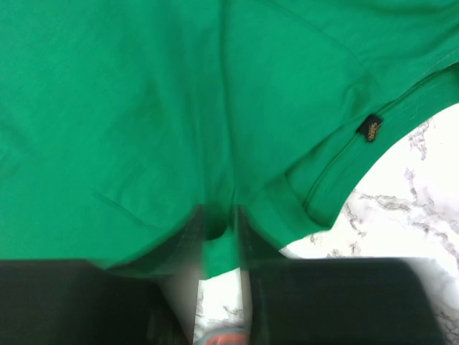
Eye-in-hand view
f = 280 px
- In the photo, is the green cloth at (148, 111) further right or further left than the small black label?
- left
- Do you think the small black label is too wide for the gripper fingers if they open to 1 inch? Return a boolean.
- false
